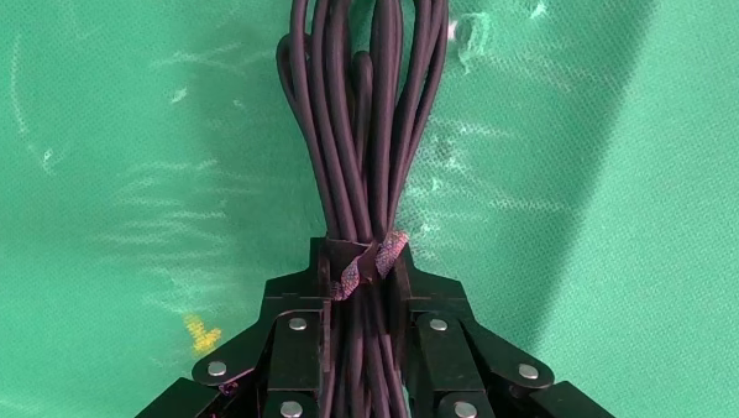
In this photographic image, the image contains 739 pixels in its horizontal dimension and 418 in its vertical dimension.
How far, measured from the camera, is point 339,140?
14.8cm

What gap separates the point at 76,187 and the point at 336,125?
92 millimetres

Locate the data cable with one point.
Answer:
(362, 90)

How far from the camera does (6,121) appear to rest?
16.7 centimetres

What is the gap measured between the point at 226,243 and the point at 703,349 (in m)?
0.167

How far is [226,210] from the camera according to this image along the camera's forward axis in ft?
0.573

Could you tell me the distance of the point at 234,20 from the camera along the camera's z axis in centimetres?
16.5

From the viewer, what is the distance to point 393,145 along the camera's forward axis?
0.154 metres

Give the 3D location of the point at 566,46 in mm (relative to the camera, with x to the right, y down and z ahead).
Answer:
(59, -49, 171)

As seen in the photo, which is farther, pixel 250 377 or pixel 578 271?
pixel 578 271

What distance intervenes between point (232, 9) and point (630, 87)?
0.124 m

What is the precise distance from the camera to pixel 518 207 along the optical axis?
17.8cm

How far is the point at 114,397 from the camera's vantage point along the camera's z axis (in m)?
0.184

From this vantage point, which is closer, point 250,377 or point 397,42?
point 250,377

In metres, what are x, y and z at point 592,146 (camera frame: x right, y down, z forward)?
(0.070, -0.019, 0.176)

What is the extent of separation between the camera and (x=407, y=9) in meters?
0.163

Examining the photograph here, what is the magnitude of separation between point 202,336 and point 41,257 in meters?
0.061
